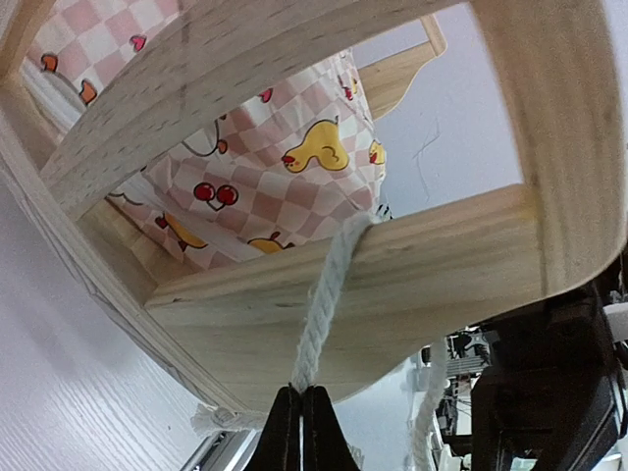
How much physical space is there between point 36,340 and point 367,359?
22.0 centimetres

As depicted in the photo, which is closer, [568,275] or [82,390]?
[568,275]

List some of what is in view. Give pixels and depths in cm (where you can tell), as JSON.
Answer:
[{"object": "white rope", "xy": [329, 295]}, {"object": "rail", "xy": [353, 287], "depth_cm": 9.2}]

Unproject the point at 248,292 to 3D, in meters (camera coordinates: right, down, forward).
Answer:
(-0.018, 0.021, 0.107)

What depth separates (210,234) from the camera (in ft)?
0.635

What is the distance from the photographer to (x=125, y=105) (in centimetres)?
7.6

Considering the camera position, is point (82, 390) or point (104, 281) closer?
point (104, 281)

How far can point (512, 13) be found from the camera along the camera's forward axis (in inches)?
1.66

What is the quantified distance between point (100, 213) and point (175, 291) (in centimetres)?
4.9

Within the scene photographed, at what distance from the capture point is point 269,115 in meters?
0.186

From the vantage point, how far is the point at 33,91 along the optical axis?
110mm

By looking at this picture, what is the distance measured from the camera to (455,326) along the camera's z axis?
9.1 centimetres

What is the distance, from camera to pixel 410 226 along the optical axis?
0.085 metres

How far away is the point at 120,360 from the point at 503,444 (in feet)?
0.866

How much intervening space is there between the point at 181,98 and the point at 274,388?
5.10 inches

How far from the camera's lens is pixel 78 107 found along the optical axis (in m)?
0.125

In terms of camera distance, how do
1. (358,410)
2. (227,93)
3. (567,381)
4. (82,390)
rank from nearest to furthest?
(227,93) → (567,381) → (82,390) → (358,410)

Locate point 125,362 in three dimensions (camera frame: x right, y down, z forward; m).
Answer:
(-0.145, 0.107, 0.229)
